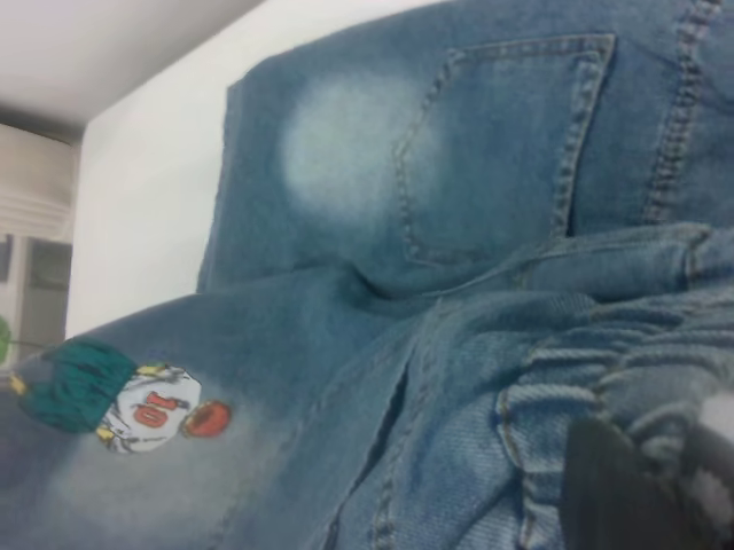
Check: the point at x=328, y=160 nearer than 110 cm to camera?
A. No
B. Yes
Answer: B
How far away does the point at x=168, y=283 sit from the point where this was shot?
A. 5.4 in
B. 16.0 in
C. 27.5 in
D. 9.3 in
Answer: C
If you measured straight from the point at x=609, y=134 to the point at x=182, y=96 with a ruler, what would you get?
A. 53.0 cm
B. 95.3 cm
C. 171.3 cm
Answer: A
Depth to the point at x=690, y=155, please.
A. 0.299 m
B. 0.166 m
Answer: A
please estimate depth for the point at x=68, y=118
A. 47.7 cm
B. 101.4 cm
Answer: B
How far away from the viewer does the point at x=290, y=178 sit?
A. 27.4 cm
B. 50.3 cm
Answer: B
